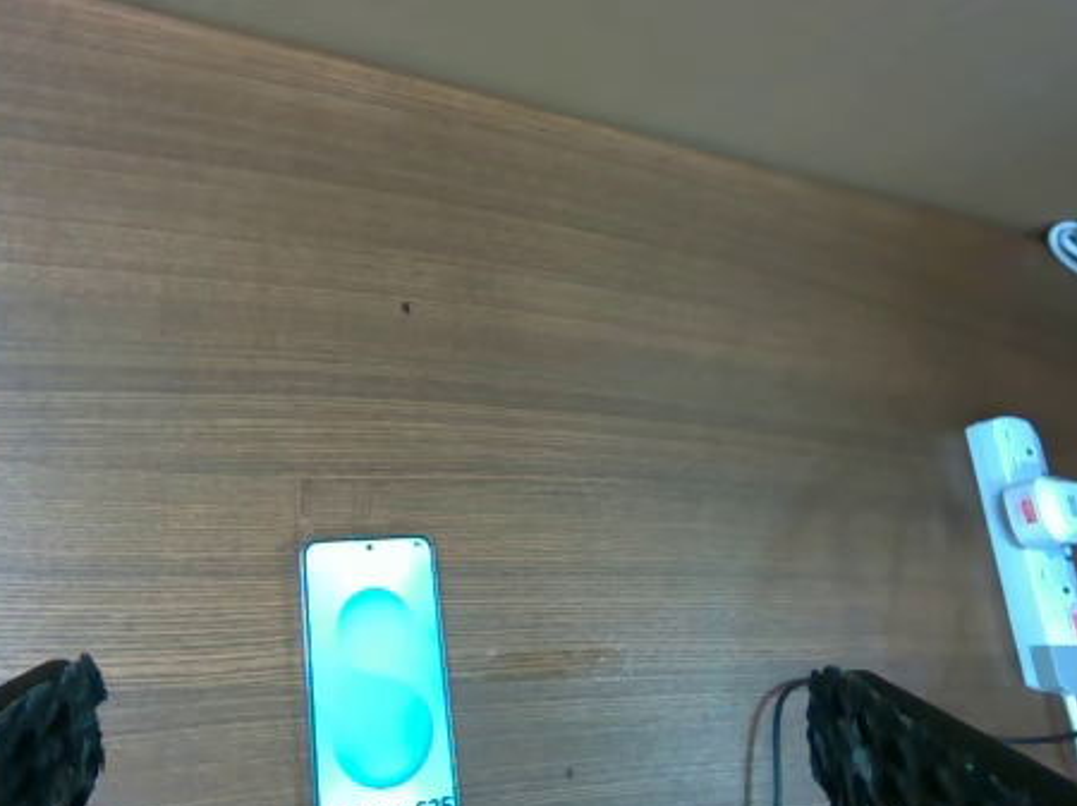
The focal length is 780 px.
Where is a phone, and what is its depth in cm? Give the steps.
Pixel: (374, 627)
Opposite edges: (310, 699), (449, 690)
Size in pixels = sqrt((449 - 310)^2 + (699 - 690)^2) = 139 px
Real size: about 6.9 cm
Depth = focal length * real size / size in pixels = 780 * 6.9 / 139 = 38.7 cm
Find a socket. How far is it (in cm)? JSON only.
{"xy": [1049, 620], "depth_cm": 55.1}
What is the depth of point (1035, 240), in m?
0.744
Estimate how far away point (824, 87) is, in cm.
54.9
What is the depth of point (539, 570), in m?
0.438
